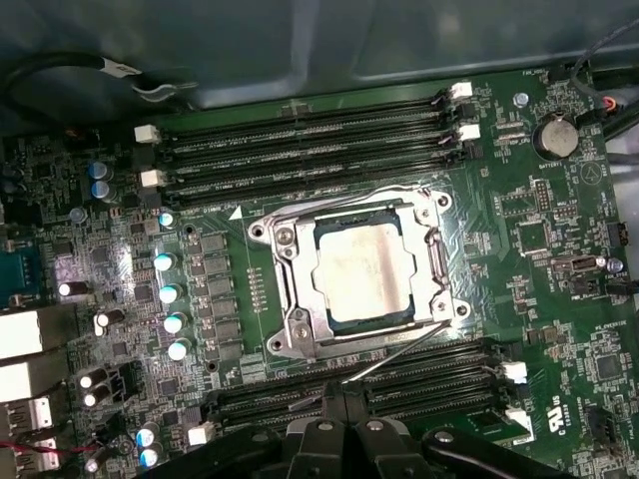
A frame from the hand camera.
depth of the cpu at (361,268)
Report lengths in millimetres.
191 millimetres.
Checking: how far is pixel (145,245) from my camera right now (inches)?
7.5 inches.
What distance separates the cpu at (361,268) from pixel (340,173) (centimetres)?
4.8 centimetres.
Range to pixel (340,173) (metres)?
0.196 metres.
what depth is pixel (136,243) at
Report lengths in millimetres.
190 millimetres.
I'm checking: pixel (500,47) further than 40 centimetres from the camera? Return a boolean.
False
